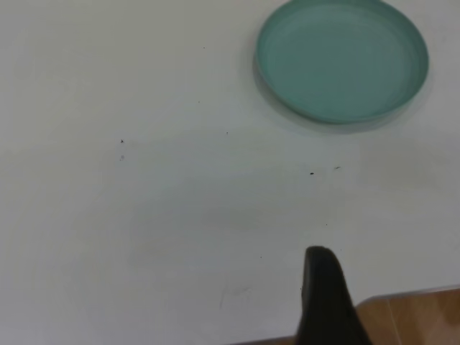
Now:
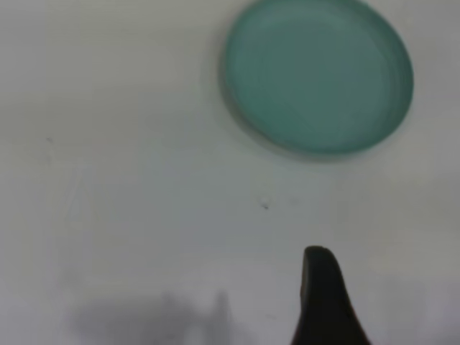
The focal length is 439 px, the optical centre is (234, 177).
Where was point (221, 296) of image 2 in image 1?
[282, 250]
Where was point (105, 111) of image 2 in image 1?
[164, 114]
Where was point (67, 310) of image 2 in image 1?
[150, 272]
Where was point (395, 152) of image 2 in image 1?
[425, 113]
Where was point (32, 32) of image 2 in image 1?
[101, 65]
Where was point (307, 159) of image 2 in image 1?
[343, 129]
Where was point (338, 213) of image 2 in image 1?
[380, 170]
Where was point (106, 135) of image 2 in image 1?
[168, 132]
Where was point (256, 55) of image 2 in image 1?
[285, 54]
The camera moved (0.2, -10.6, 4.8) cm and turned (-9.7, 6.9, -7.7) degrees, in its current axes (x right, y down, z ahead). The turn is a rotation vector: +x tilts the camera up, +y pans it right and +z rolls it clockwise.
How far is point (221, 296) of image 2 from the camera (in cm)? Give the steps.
Same point in image 1: (282, 250)
Lens distortion: small
With the camera's turn undone = (282, 250) rotated by (9.7, -6.9, 7.7) degrees = (224, 177)
Disparity in y = 177 - 296 = -119 px
Pixels from centre = 177 - 177 = 0 px
Depth = (focal length * move down - pixels from centre * move ahead) / disparity = (439 * (-10.6) - 0 * 4.8) / (-119) = (-4653.4 - 0) / (-119) = -4653.4 / (-119) = 39.1 cm
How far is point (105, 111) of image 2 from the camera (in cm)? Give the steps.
Same point in image 1: (164, 114)
Lens distortion: small
With the camera's turn undone = (164, 114) rotated by (9.7, -6.9, 7.7) degrees = (119, 19)
Disparity in y = 19 - 111 = -92 px
Pixels from centre = 19 - 177 = -158 px
Depth = (focal length * move down - pixels from centre * move ahead) / disparity = (439 * (-10.6) - (-158) * 4.8) / (-92) = (-4653.4 - (-758.4)) / (-92) = -3895 / (-92) = 42.3 cm
